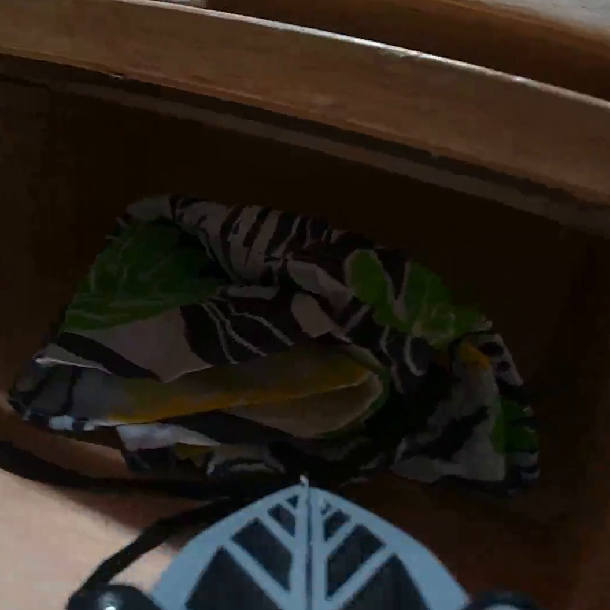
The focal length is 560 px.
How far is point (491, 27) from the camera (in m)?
0.139
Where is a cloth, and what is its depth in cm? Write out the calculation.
Position in the image: (238, 339)
Opposite edges: (61, 321), (516, 371)
Span in the image = sqrt((516 - 61)**2 + (371 - 321)**2) = 458 px
Physical span ~ 22.1 cm
Depth = focal length * physical span / span in the image = 560 * 22.1 / 458 = 27.0 cm
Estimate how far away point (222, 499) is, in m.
0.227
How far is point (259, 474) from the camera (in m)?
0.230
